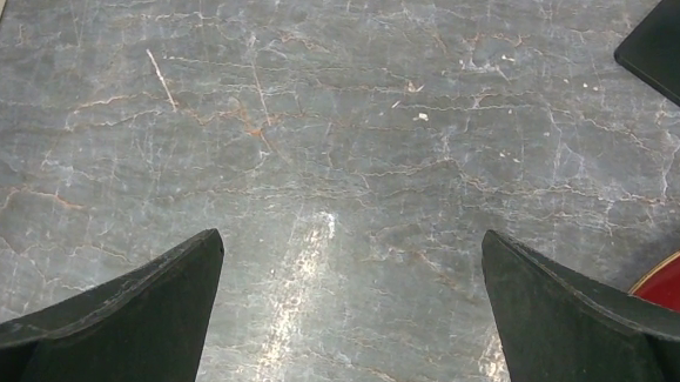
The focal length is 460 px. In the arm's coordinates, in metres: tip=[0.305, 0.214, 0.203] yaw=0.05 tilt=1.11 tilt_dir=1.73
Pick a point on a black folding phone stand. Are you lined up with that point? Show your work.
Black folding phone stand: pixel (679, 49)
Going straight down, the gripper lands at: (409, 264)
Offset right in the picture ≈ 0.191 m
Offset up in the picture ≈ 0.141 m
Picture right, in the arm's axes = (cos(yaw), sin(yaw)) = (cos(0.05), sin(0.05)) = (0.999, 0.050)
Picture up, in the arm's axes = (-sin(yaw), cos(yaw)) = (-0.050, 0.999)
Move = offset right × picture right + offset up × picture up = 0.191 × (0.999, 0.050) + 0.141 × (-0.050, 0.999) = (0.184, 0.150) m
New position = tip + move = (0.305, 0.214) + (0.184, 0.150) = (0.489, 0.364) m
Distance to move = √(0.184² + 0.150²) = 0.237 m
Lined up (within 0.02 m)? 0.237 ≥ 0.02, so no
